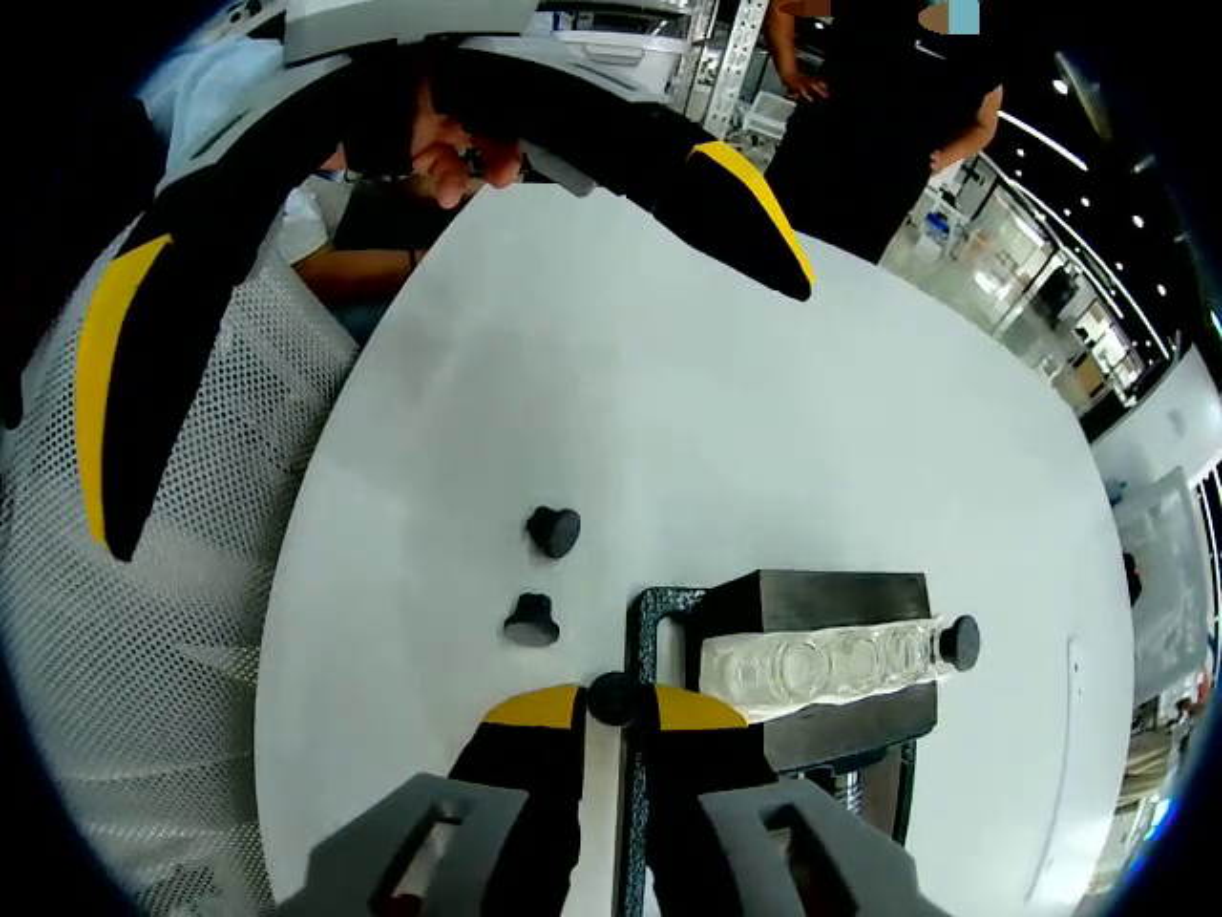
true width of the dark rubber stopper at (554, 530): 0.7 in
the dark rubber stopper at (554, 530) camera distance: 5.6 in
